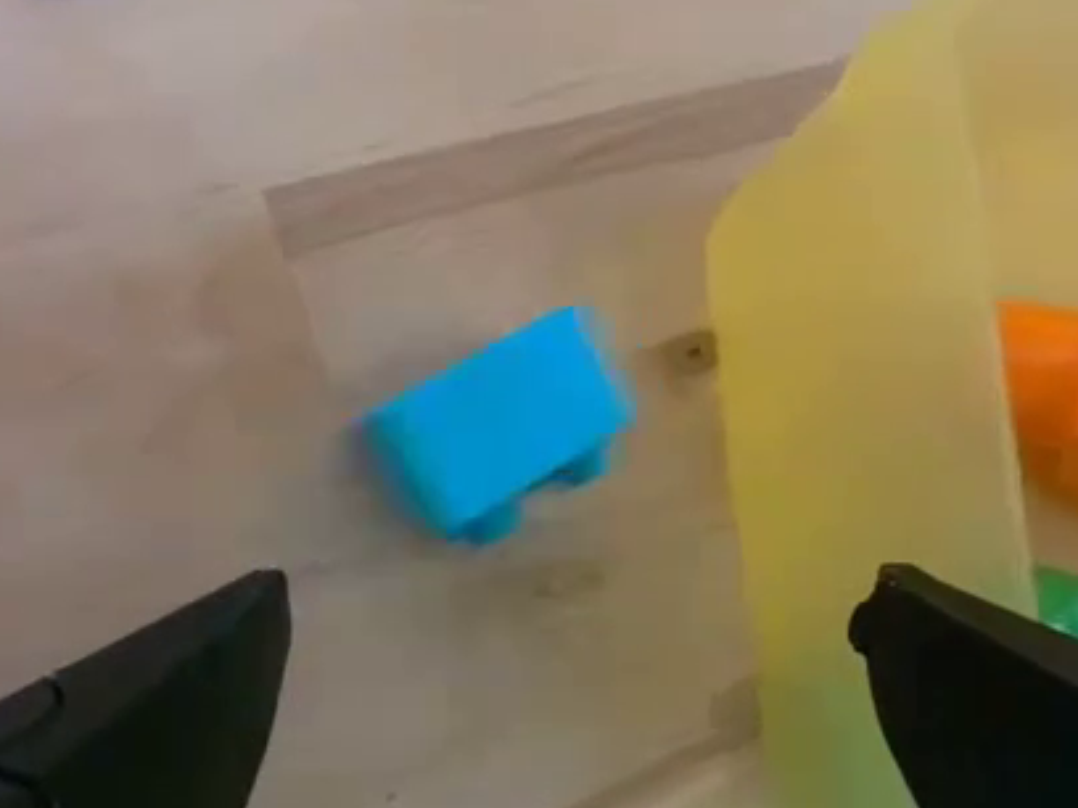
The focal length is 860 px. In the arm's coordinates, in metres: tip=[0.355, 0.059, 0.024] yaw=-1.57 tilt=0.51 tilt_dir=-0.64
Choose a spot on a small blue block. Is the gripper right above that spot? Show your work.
Small blue block: at (495, 418)
Where the gripper would land: (485, 576)
Error right in the picture ≈ -0.009 m
Error up in the picture ≈ 0.023 m
Picture right, in the arm's axes = (cos(yaw), sin(yaw)) = (cos(-1.57), sin(-1.57)) = (0.001, -1.000)
Picture up, in the arm's axes = (-sin(yaw), cos(yaw)) = (1.000, 0.001)
Move = error right × picture right + error up × picture up = -0.009 × (0.001, -1.000) + 0.023 × (1.000, 0.001) = (0.023, 0.009) m
Goal = tip + move = (0.355, 0.059) + (0.023, 0.009) = (0.378, 0.068) m
Distance to move = √(0.023² + 0.009²) = 0.025 m
Lined up (within 0.02 m)? 0.025 ≥ 0.02, so no
